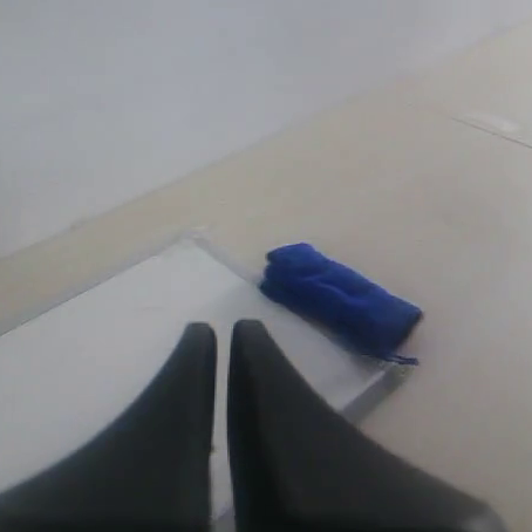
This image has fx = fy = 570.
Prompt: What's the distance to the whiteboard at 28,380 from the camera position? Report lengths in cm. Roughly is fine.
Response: 54

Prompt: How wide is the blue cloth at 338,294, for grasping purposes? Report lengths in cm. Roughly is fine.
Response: 6

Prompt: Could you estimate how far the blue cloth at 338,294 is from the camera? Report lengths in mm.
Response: 559

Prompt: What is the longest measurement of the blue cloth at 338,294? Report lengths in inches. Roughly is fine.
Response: 6

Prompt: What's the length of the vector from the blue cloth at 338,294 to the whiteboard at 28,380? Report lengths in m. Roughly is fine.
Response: 0.30

